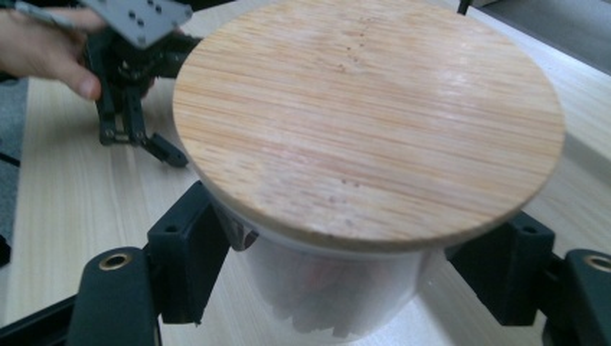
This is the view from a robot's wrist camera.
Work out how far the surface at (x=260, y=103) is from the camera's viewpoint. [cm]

around 6.2 cm

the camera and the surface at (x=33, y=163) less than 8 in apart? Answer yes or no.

no

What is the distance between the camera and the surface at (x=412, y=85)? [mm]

around 65 mm

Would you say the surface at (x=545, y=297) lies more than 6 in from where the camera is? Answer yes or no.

no

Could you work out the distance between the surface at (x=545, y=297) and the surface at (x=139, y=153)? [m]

around 0.331 m

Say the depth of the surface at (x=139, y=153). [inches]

around 12.3 in

